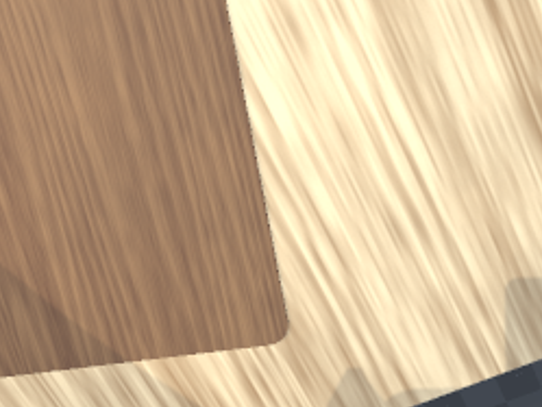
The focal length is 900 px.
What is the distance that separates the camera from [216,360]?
1.644ft

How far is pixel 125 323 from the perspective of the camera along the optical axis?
494 millimetres

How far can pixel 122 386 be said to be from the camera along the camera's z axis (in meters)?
0.512

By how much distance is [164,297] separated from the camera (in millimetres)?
486

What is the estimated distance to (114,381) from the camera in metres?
0.511

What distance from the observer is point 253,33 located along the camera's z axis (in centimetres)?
43.0
